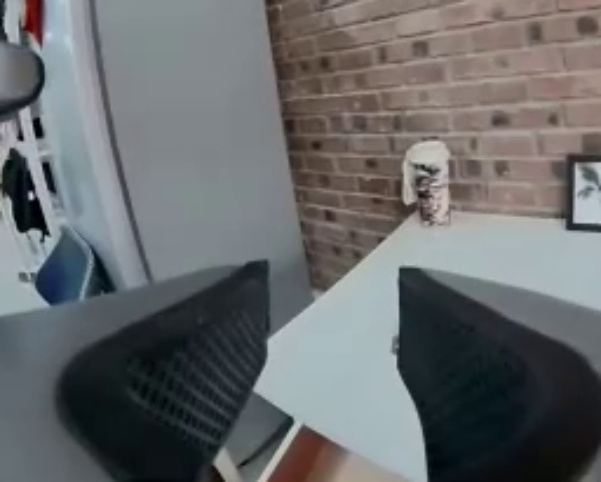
In this image, the depth of the spot at (419, 114) is roughly 74.7 cm.
The distance between the lens and the spot at (205, 149) is 80.0 cm.
The distance from the spot at (419, 114) to the spot at (304, 189) is 47.0 cm.
The spot at (505, 184) sits 69.7 cm from the camera.
The direct distance between the spot at (296, 203) and the spot at (505, 184) works out to 65.6 cm.
The spot at (583, 88) sits 49.8 cm from the camera.
By my estimate, the spot at (578, 52) is 47.0 cm from the camera.
